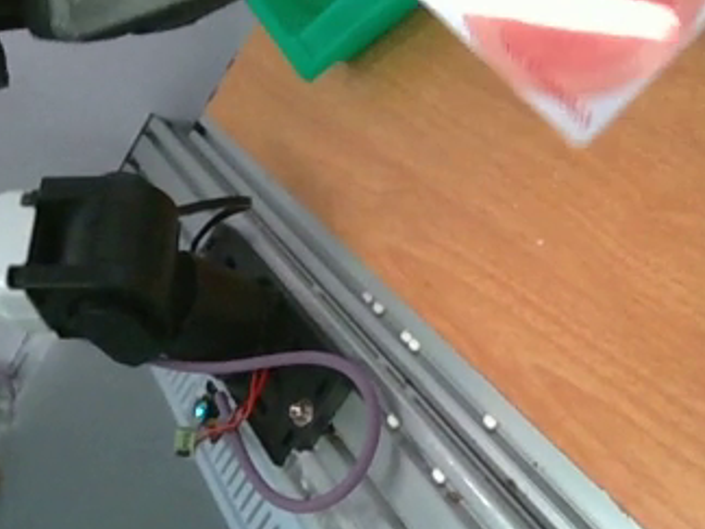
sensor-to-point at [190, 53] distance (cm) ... 76.5
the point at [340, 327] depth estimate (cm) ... 48.4
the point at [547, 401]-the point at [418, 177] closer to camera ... point at [547, 401]
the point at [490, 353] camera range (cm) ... 40.0
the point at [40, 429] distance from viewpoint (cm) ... 72.3
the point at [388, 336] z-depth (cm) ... 45.9
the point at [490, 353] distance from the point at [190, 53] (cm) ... 47.7
